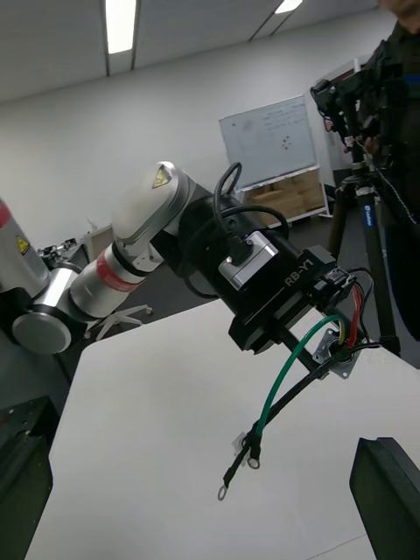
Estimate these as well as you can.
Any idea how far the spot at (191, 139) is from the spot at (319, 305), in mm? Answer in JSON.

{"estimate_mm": 4756}

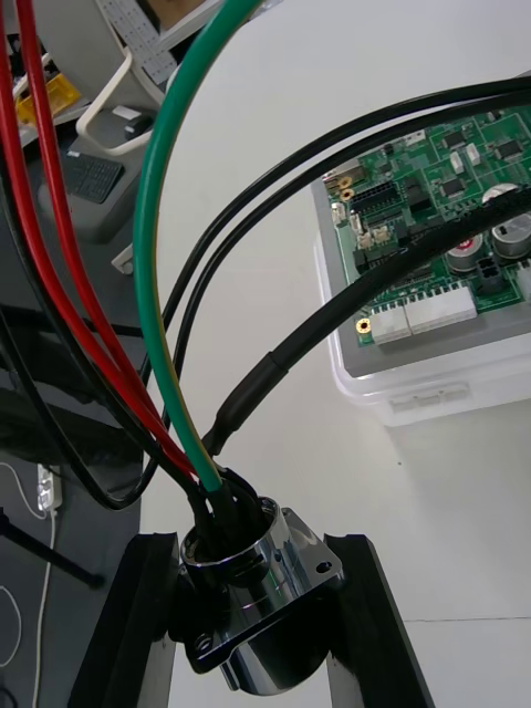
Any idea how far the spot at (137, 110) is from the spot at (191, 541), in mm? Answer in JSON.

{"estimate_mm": 1328}

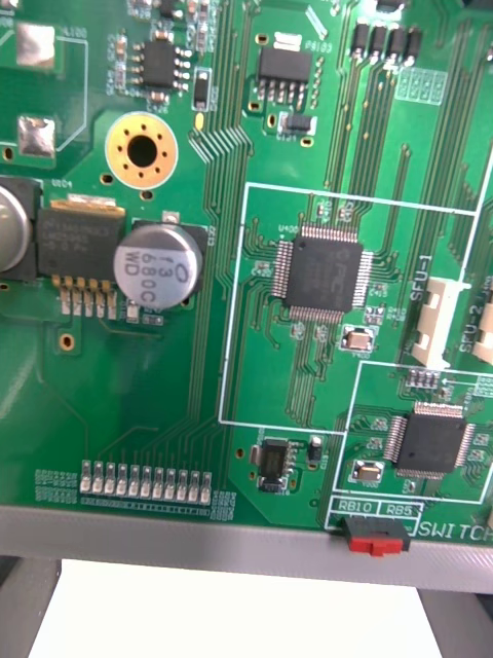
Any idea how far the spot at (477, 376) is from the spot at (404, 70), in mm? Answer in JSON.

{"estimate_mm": 45}

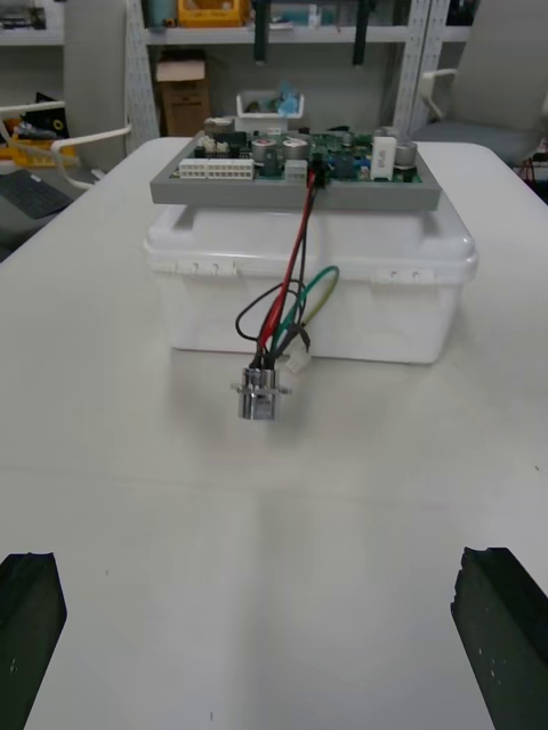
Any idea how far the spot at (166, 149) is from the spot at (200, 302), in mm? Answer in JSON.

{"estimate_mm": 720}

